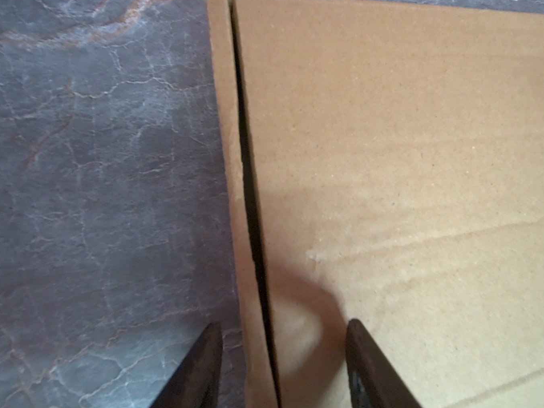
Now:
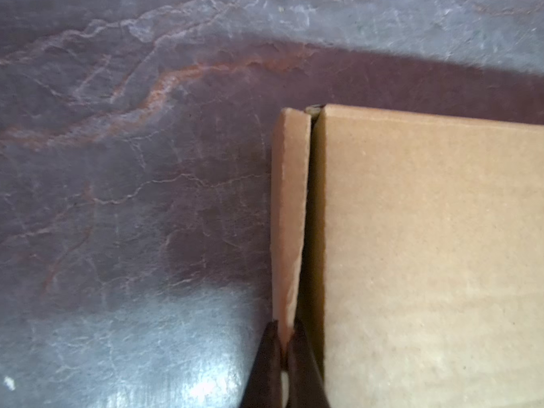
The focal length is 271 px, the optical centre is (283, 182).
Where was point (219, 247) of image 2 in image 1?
[187, 143]
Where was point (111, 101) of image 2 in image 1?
[93, 15]
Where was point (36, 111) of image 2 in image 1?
[30, 19]
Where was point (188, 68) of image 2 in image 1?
out of view
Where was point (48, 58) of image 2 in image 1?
out of view
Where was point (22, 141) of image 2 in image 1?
[16, 42]
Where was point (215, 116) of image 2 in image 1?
[184, 31]
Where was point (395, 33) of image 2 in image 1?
out of view
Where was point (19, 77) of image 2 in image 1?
out of view
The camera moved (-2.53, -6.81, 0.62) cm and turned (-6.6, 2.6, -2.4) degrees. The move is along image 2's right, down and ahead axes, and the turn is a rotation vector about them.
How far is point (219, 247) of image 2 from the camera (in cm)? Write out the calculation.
In image 1: (187, 143)
Lens distortion: small
With the camera's turn undone = (187, 143) rotated by (6.6, -2.6, 2.4) degrees = (173, 105)
Parallax in y = 105 − 247 = -142 px
Pixels from centre = 105 − 182 = -77 px
Depth = (focal length × move down − pixels from centre × move ahead) ÷ parallax = (271 × (-6.81) − (-77) × 0.62) ÷ (-142) = (-1845.51 − (-47.74)) ÷ (-142) = -1797.77 ÷ (-142) = 12.7 cm
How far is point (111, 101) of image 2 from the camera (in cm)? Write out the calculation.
In image 1: (93, 15)
Lens distortion: small, but non-square pixels can throw off triangulation
Depth by eye ≈ 12.1 cm
